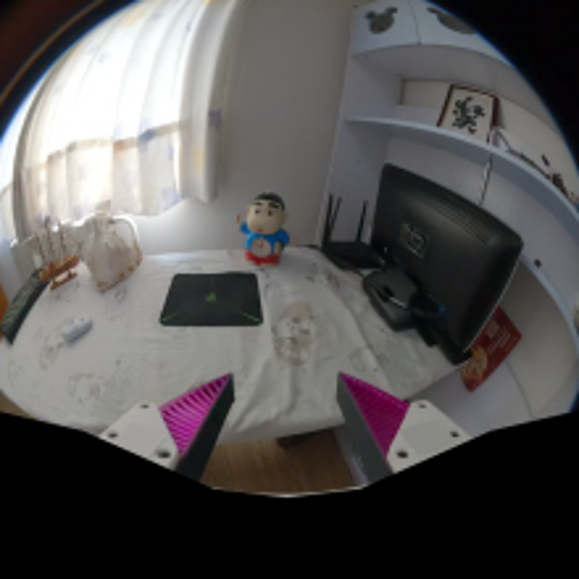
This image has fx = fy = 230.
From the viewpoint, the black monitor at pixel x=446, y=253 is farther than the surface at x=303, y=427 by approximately 8.0 centimetres.
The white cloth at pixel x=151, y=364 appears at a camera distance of 38.5 centimetres.
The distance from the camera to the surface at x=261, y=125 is 72.3 centimetres.
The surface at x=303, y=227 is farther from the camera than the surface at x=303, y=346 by 56.2 centimetres.
